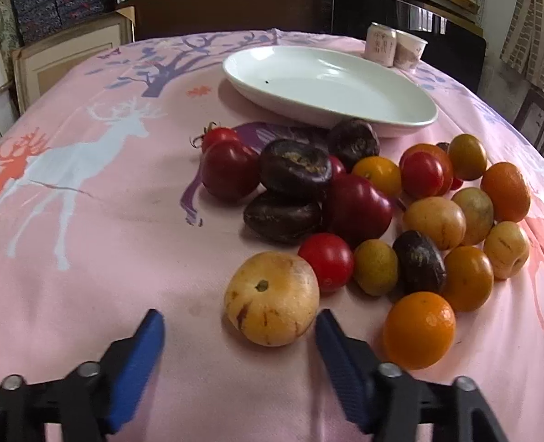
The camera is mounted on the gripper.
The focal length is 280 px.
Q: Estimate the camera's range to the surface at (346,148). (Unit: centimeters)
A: approx. 20 centimeters
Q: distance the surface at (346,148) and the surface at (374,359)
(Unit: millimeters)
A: approx. 160 millimeters
